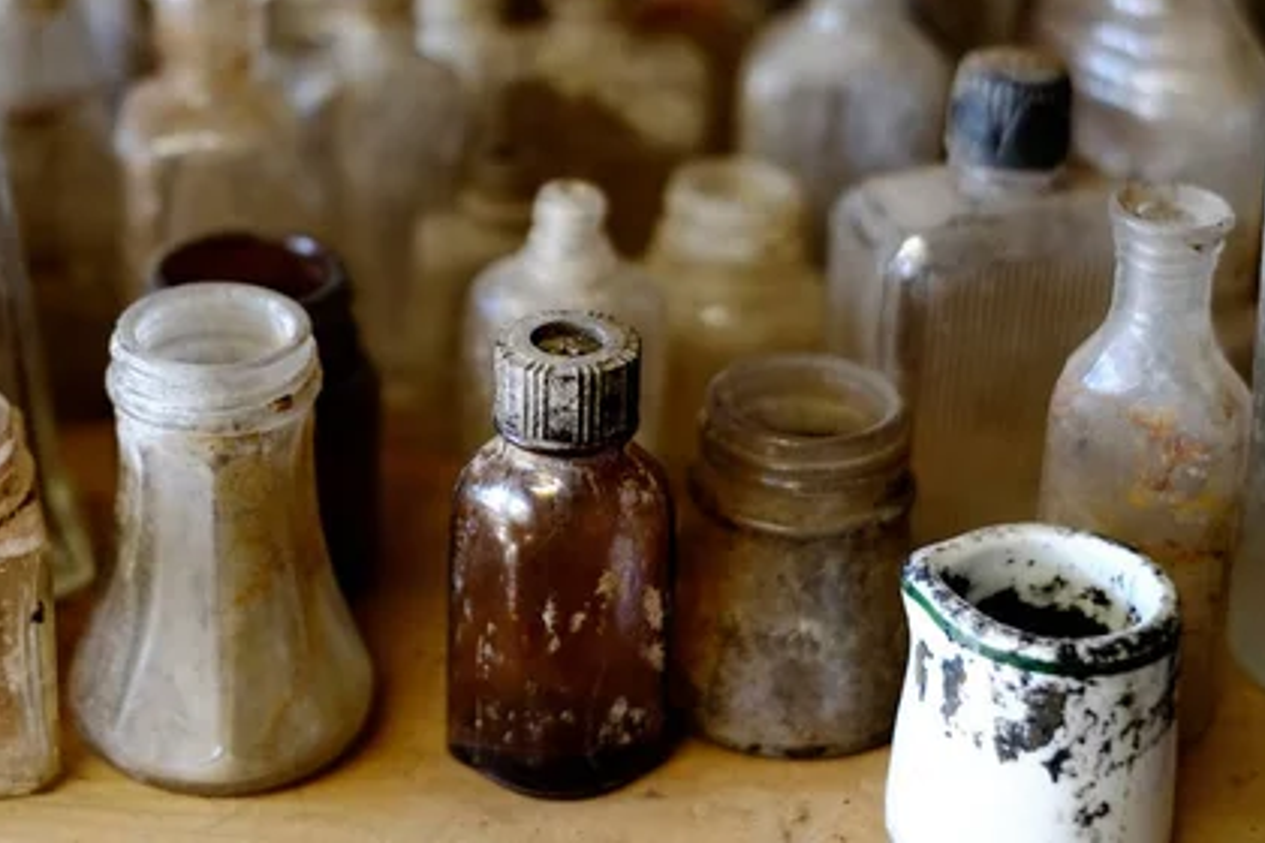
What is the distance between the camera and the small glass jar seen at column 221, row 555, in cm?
68.1 cm.
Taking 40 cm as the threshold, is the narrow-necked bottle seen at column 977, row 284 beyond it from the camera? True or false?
True
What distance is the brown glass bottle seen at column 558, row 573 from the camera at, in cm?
Somewhere near 67.7 cm.
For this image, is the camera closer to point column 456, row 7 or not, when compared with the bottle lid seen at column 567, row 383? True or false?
False
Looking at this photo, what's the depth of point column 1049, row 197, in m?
Somewhere near 0.741 m.
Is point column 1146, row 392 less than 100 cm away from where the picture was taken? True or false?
True
